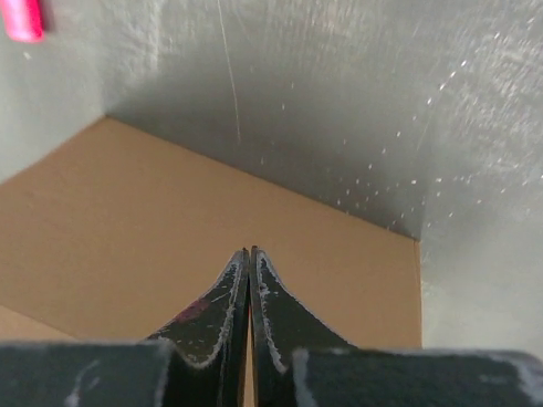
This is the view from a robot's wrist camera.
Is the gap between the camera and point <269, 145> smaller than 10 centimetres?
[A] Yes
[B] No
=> B
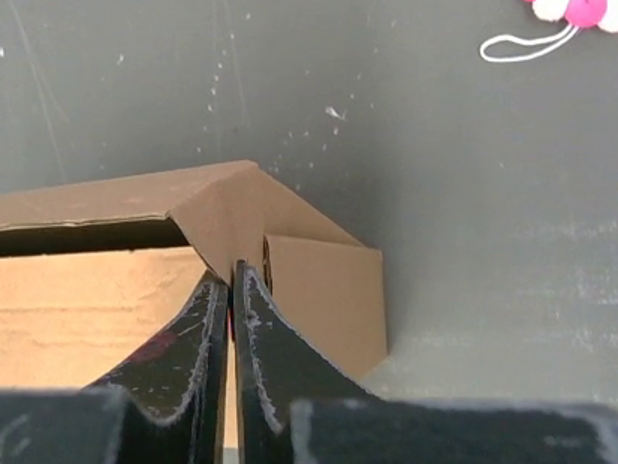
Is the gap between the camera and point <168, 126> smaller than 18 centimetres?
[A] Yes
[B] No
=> B
